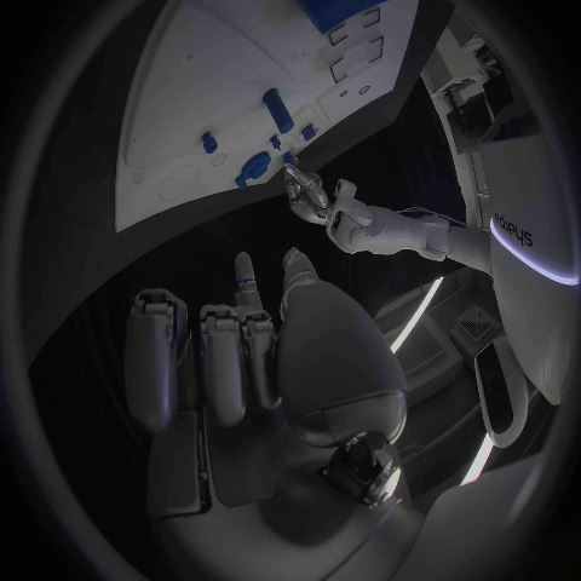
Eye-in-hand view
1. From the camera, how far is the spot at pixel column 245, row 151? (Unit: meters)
0.221 metres
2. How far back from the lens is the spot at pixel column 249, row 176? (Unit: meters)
0.280 metres
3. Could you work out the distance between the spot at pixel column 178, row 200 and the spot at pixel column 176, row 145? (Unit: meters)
0.126 metres
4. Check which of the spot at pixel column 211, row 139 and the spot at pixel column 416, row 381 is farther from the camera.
the spot at pixel column 416, row 381
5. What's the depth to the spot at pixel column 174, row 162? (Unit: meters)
0.136 metres
